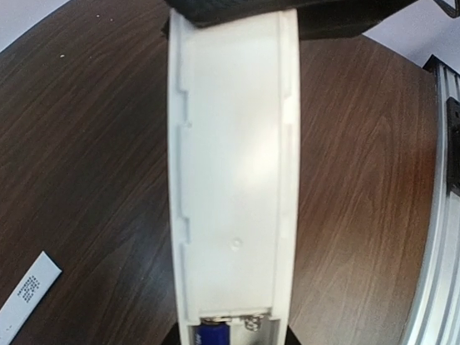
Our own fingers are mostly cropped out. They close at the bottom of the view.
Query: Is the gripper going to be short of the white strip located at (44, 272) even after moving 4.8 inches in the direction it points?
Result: no
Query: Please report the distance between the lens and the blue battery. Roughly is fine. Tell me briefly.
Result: Roughly 3 inches from the viewpoint.
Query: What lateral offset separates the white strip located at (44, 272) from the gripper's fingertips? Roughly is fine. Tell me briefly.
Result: Just about 7 inches left.
